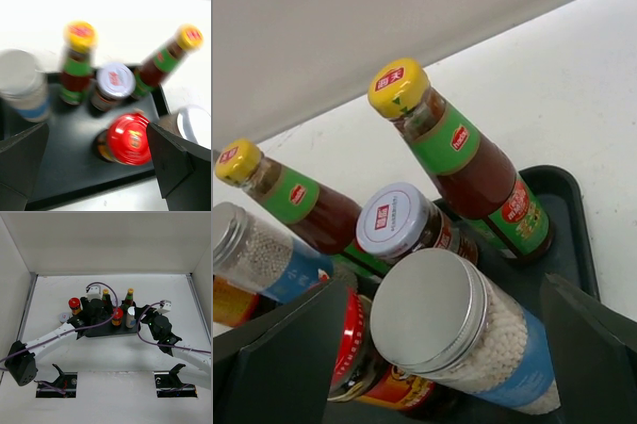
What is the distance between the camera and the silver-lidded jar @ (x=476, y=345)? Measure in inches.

7.1 inches

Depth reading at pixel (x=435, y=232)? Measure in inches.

12.4 inches

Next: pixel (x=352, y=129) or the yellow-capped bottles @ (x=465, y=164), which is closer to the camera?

the yellow-capped bottles @ (x=465, y=164)

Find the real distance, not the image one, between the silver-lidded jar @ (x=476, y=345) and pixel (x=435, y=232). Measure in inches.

5.6 inches

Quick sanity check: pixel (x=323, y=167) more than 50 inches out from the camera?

nope

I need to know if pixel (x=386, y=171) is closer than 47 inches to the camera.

yep

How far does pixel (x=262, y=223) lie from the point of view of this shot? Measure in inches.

14.4 inches

